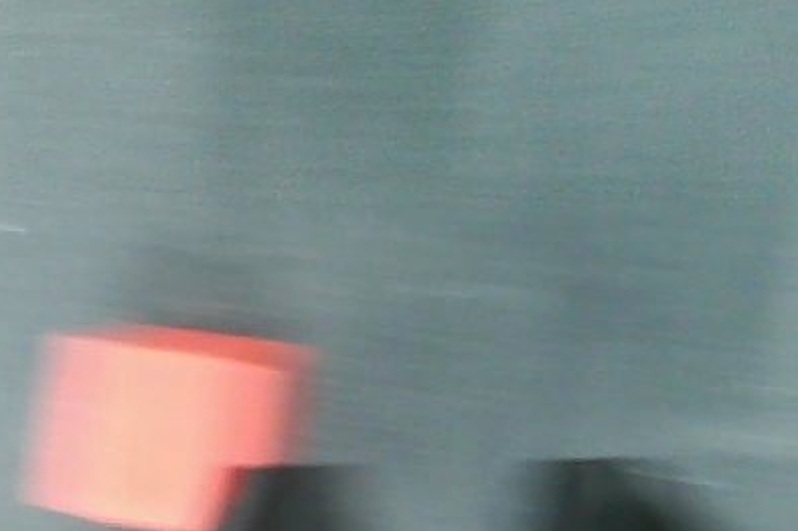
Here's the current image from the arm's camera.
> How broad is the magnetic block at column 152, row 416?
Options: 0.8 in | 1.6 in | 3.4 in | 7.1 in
1.6 in
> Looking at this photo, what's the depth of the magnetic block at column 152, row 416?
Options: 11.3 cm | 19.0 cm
19.0 cm
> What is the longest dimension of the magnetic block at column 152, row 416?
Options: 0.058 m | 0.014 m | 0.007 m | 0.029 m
0.058 m
